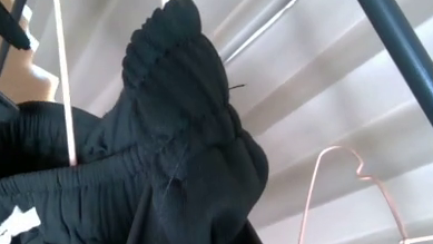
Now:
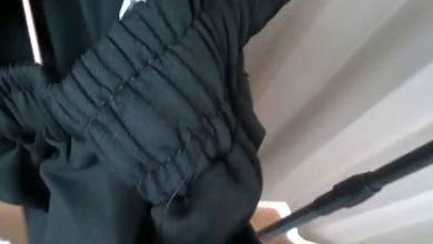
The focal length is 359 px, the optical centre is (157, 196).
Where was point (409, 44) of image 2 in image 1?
[287, 197]
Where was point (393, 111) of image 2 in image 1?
[269, 239]
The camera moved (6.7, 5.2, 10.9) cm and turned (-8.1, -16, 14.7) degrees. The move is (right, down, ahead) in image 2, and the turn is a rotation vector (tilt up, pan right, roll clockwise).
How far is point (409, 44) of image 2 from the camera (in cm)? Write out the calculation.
Same point in image 1: (287, 197)
Lens distortion: too large to triangulate
Estimated depth ≈ 64.3 cm
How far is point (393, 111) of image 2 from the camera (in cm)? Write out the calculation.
Same point in image 1: (269, 239)
Lens distortion: small
Without the rotation = (269, 239) rotated by (8.1, 16, -14.7) degrees = (394, 143)
Parallax in y = 143 - 111 = 32 px
Pixels from centre = 143 - 196 = -53 px
Depth = (focal length * move down - pixels from centre * move ahead) / parallax = (359 * 5.2 - (-53) * 10.9) / 32 = (1866.8 - (-577.7)) / 32 = 2444.5 / 32 = 76.4 cm
